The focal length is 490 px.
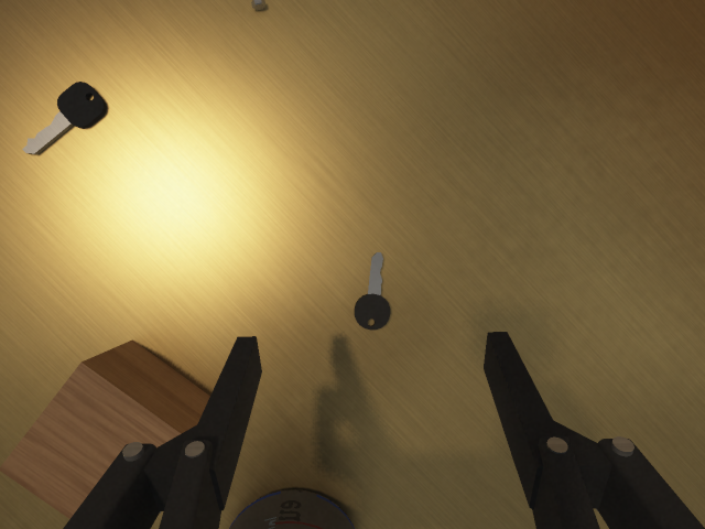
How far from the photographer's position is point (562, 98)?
269 mm

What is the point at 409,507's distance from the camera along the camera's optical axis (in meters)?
0.267

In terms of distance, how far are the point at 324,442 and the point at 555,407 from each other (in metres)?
0.129

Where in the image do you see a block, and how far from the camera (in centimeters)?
(101,423), 20.2 centimeters

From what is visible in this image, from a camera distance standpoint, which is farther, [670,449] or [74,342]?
[670,449]

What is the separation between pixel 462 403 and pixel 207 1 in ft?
0.833

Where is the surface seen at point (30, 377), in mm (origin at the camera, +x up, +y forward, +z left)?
(-59, 253, 167)

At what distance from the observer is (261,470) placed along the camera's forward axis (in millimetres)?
262

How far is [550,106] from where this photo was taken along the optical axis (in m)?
0.269

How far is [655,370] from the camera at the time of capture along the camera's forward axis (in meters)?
0.275

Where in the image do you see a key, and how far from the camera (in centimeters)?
(372, 299), 26.0 centimeters

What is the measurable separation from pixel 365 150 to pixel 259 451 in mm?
171

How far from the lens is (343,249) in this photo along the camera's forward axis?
0.862ft

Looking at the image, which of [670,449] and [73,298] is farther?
[670,449]

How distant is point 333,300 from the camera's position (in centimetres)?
26.3

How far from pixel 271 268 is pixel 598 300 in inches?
7.14

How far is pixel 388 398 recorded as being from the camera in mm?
265

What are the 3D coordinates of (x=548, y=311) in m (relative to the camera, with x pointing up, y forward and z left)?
(-0.026, 0.270, -0.108)
